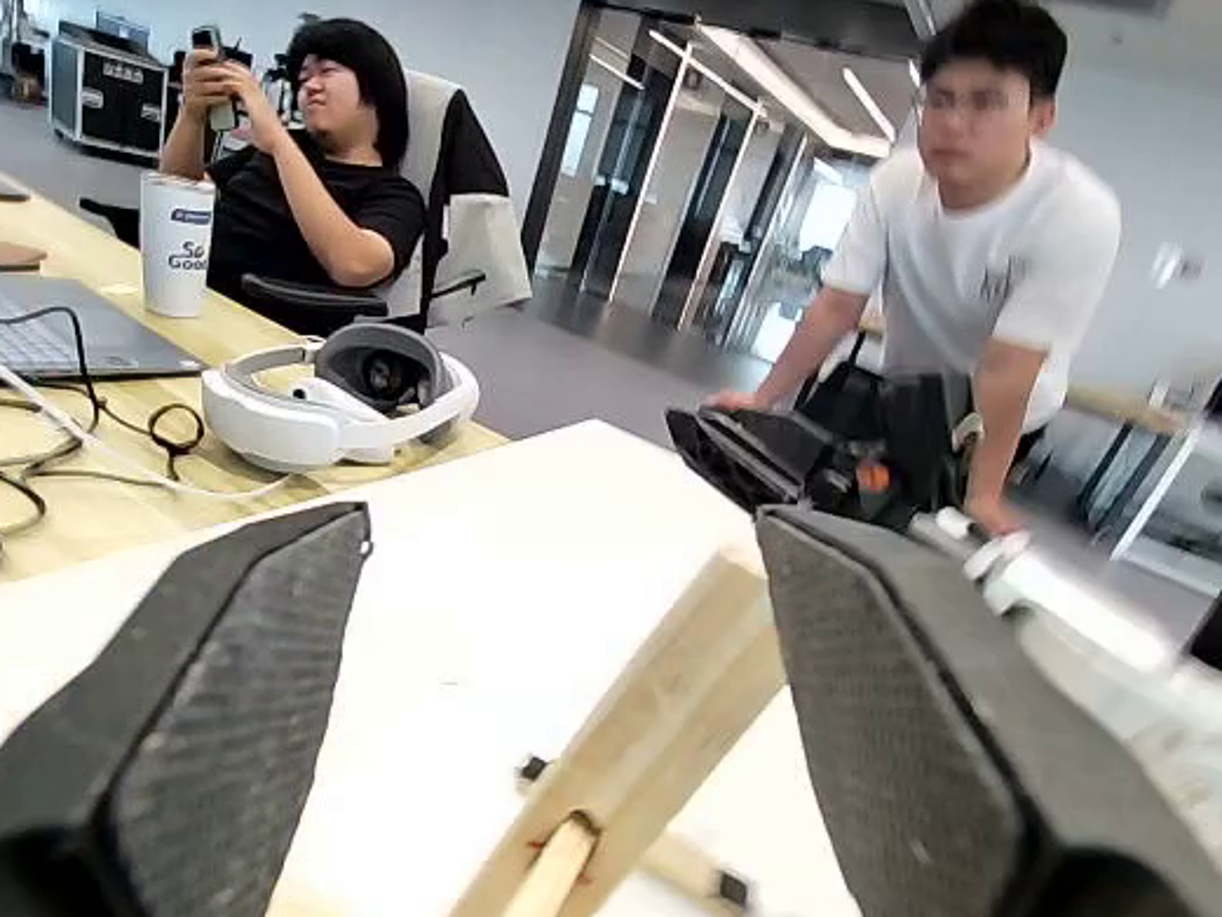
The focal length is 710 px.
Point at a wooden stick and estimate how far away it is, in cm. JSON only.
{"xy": [629, 768], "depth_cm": 16.2}
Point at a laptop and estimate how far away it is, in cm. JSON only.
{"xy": [41, 350], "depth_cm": 69.1}
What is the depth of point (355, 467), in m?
0.69
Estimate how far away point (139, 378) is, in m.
0.73
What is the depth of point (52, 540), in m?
0.48
